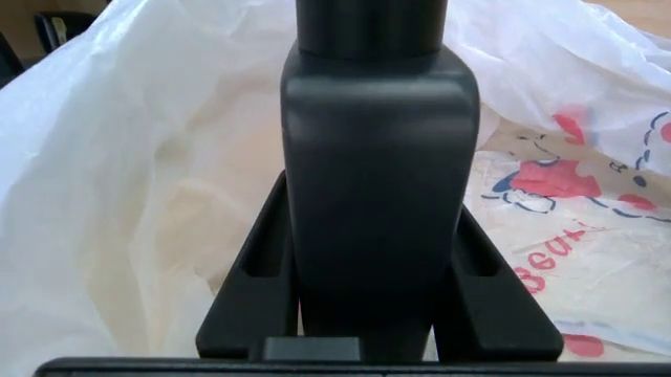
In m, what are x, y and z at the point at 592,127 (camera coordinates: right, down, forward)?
(0.140, -0.033, 0.185)

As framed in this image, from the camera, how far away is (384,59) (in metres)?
0.061

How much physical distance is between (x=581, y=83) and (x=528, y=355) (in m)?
0.179

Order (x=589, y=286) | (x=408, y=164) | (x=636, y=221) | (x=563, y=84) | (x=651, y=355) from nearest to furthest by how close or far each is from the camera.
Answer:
(x=408, y=164) < (x=651, y=355) < (x=589, y=286) < (x=636, y=221) < (x=563, y=84)

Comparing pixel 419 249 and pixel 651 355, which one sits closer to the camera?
pixel 419 249

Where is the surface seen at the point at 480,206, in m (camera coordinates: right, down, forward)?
(0.078, 0.010, 0.183)

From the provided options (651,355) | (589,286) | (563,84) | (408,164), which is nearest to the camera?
(408,164)

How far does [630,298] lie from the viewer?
0.134 m

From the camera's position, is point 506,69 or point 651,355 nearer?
point 651,355

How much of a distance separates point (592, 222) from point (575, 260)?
3.1cm

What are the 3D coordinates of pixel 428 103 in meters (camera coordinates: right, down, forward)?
(0.016, -0.015, 0.059)

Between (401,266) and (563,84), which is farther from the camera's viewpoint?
(563,84)

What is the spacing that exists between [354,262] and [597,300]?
0.119 m

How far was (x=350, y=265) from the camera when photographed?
7.6cm

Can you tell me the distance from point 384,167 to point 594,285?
0.132m

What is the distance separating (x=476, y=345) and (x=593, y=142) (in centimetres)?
17.5

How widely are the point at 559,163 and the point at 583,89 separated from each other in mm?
42

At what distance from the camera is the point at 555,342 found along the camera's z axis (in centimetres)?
6.4

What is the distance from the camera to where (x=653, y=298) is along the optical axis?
0.134 meters

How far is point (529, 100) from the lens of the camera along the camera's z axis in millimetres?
200

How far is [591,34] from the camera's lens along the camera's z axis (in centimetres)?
17.7

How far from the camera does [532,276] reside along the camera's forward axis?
14.6 cm

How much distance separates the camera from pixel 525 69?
19.6 centimetres
